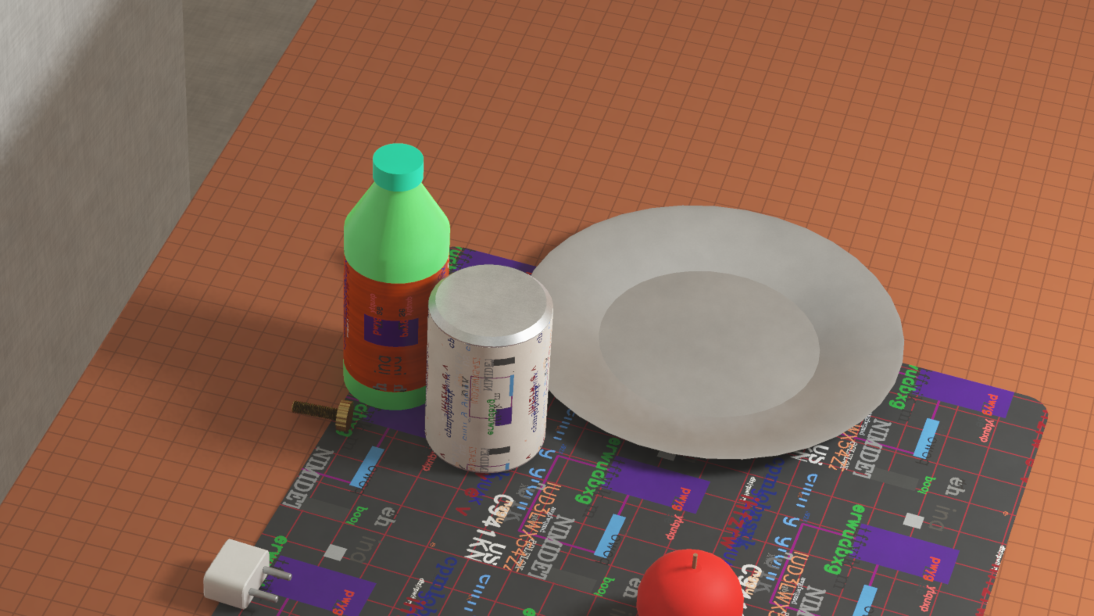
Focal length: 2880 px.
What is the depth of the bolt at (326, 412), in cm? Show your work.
Actual size: about 3.9 cm
Endpoints: (292, 407), (352, 417)
Apparent size = sqrt((352 - 292)^2 + (417 - 407)^2) = 61 px
Depth = focal length * actual size / apparent size = 2880 * 3.9 / 61 = 184.1 cm
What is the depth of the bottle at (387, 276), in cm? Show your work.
Actual size: about 6.1 cm
Endpoints: (343, 276), (444, 277)
Apparent size = sqrt((444 - 343)^2 + (277 - 276)^2) = 101 px
Depth = focal length * actual size / apparent size = 2880 * 6.1 / 101 = 173.9 cm
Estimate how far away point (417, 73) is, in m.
2.064
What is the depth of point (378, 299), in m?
1.734
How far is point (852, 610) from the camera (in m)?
1.679
